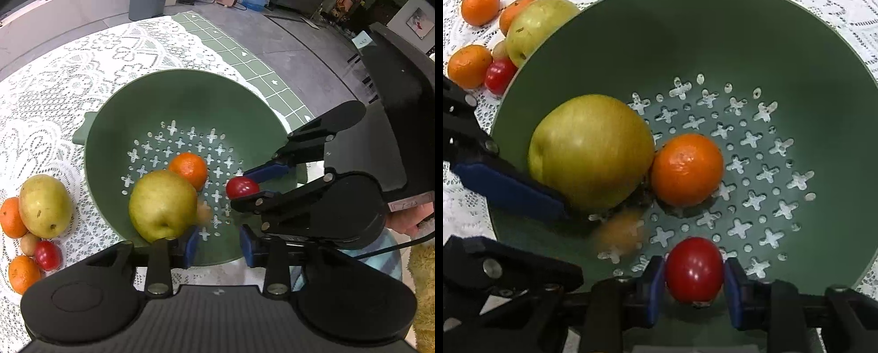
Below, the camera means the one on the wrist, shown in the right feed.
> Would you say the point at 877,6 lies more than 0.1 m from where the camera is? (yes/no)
yes
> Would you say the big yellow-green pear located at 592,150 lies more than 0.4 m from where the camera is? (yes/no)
no
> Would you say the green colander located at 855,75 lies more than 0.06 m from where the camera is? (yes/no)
yes
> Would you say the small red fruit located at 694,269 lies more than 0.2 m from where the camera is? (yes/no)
no
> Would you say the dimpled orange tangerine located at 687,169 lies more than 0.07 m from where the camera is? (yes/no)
yes
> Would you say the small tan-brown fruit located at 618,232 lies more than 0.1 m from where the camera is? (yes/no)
yes
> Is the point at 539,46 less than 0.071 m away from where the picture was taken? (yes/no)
no
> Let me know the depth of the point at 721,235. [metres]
roughly 0.204 m
